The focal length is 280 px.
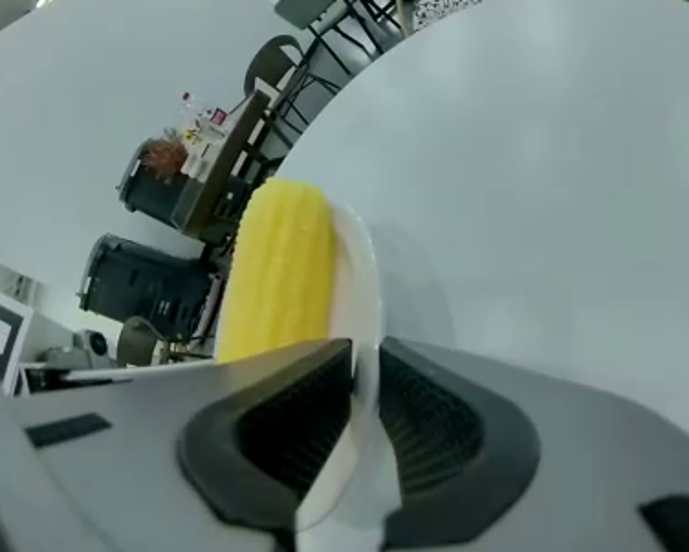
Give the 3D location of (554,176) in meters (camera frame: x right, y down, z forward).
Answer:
(0.104, -0.045, 0.108)

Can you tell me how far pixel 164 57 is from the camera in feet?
6.299

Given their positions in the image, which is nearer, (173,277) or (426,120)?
(426,120)

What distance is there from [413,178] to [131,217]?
9.348 ft

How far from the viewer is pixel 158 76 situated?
6.417 ft

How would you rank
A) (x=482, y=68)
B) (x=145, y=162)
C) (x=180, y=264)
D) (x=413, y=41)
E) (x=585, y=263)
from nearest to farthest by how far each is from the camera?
(x=585, y=263) → (x=482, y=68) → (x=413, y=41) → (x=145, y=162) → (x=180, y=264)

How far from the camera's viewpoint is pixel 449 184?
0.514 feet

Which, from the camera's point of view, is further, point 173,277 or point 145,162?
point 173,277

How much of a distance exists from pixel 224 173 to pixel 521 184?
101.1 centimetres

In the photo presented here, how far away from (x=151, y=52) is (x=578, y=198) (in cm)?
334.3

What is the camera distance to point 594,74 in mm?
88

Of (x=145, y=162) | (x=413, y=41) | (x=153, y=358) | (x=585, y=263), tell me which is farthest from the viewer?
(x=153, y=358)

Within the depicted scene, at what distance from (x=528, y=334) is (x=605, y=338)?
0.032m

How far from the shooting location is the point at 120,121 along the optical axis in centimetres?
191.0

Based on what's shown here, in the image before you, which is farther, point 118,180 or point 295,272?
point 118,180

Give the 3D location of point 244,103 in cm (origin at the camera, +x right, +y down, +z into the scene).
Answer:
(-42.5, -67.9, 96.0)

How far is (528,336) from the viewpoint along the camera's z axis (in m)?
0.108

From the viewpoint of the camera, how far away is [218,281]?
2.321m

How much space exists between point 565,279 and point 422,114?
0.157 metres

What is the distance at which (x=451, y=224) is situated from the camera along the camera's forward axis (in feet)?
0.495

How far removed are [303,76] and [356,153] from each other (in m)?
1.809

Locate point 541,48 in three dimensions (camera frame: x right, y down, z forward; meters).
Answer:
(0.126, -0.140, 0.112)

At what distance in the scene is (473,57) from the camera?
0.503 ft
